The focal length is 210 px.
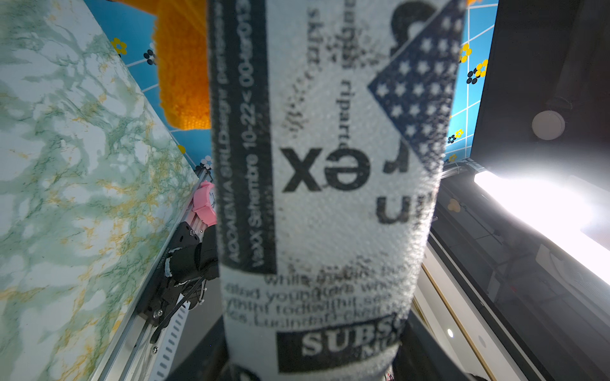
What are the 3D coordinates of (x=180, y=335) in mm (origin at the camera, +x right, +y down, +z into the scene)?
(-273, 297, 433)

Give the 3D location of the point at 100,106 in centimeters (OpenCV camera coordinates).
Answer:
(-40.1, -12.7, 39.7)

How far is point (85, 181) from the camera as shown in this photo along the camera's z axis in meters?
0.336

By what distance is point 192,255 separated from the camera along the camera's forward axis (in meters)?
0.435

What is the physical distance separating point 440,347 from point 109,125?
0.566 m

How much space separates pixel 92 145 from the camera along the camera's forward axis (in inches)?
14.22

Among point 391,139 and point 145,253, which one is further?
point 145,253

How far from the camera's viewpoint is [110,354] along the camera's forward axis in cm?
30.5

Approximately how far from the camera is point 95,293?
0.306 metres

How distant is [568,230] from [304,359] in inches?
30.39

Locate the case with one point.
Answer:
(330,197)

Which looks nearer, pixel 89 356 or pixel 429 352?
pixel 429 352

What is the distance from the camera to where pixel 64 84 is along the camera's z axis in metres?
0.345

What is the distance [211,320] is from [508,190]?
0.854 meters

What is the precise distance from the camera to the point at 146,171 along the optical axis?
0.464 metres

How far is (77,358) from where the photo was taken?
26.9cm

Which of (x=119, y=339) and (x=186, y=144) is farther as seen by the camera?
(x=186, y=144)
